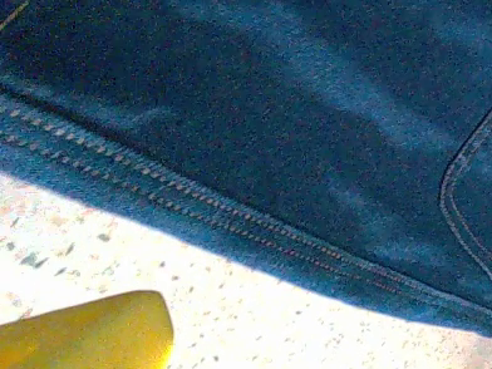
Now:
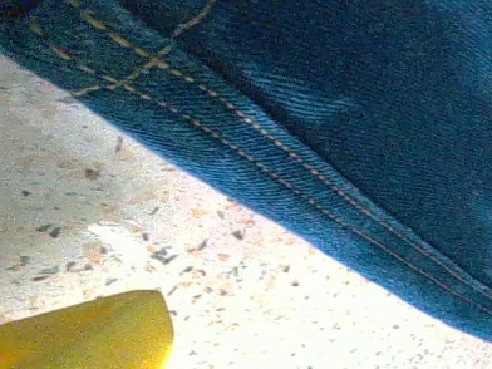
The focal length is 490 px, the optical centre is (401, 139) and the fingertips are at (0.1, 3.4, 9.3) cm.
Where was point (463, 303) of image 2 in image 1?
[353, 280]
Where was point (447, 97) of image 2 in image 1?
[273, 99]
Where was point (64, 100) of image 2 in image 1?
out of view
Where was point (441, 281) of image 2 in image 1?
[320, 262]
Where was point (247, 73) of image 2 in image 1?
[43, 95]
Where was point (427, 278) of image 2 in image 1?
[302, 259]
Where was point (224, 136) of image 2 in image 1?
[40, 148]
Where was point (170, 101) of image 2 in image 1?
out of view
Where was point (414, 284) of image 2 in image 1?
[290, 266]
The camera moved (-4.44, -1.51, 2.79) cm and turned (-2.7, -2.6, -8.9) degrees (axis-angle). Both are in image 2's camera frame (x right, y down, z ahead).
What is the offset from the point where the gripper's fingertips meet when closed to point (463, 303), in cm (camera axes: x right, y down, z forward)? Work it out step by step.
Same point in image 1: (353, 280)
Lens distortion: small
With the camera's turn undone = (353, 280) rotated by (2.7, 2.6, 8.9) degrees = (357, 248)
Shift in x = 357 − 463 = -106 px
Pixels from centre = 357 − 401 = -44 px
Depth = (focal length × move right − pixels from centre × move ahead) ÷ shift = (490 × (-4.44) − (-44) × 2.79) ÷ (-106) = (-2175.6 − (-122.76)) ÷ (-106) = -2052.84 ÷ (-106) = 19.4 cm
Right of the camera = (x − centre x) × depth ÷ focal length = (463 − 401) × 19.4 ÷ 490 = 2.5 cm
Down from the camera = (y − centre y) × depth ÷ focal length = (303 − 139) × 19.4 ÷ 490 = 6.5 cm
Offset = (right, down, depth) − fingertips = (2.5, 6.5, 19.4) − (0.1, 3.4, 9.3) = (2.4, 3.1, 10.1) cm
Between the fingers? no
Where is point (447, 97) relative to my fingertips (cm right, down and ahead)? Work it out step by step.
Same point in image 1: (273, 99)
Lens distortion: small
With the camera's turn undone = (273, 99) rotated by (2.7, 2.6, 8.9) degrees = (305, 59)
Shift in x = 305 − 447 = -142 px
Pixels from centre = 305 − 401 = -96 px
Depth = (focal length × move right − pixels from centre × move ahead) ÷ shift = (490 × (-4.44) − (-96) × 2.79) ÷ (-142) = (-2175.6 − (-267.84)) ÷ (-142) = -1907.76 ÷ (-142) = 13.4 cm
Right of the camera = (x − centre x) × depth ÷ focal length = (447 − 401) × 13.4 ÷ 490 = 1.3 cm
Down from the camera = (y − centre y) × depth ÷ focal length = (97 − 139) × 13.4 ÷ 490 = -1.1 cm
Offset = (right, down, depth) − fingertips = (1.3, -1.1, 13.4) − (0.1, 3.4, 9.3) = (1.2, -4.5, 4.1) cm
Between the fingers? no
